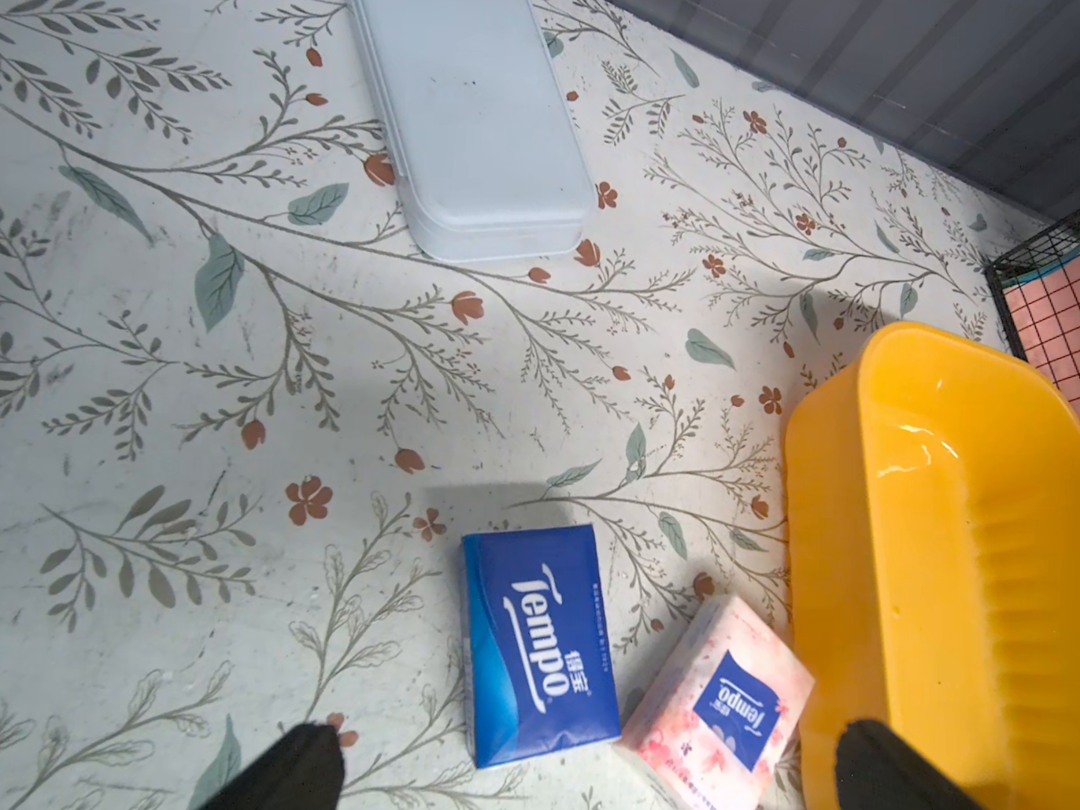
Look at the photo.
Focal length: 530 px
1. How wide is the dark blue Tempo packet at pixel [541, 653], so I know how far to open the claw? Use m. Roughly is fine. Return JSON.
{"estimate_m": 0.05}
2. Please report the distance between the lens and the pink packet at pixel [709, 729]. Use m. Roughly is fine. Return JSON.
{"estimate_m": 0.20}
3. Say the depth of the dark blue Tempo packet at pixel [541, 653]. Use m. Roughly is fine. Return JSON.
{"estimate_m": 0.19}
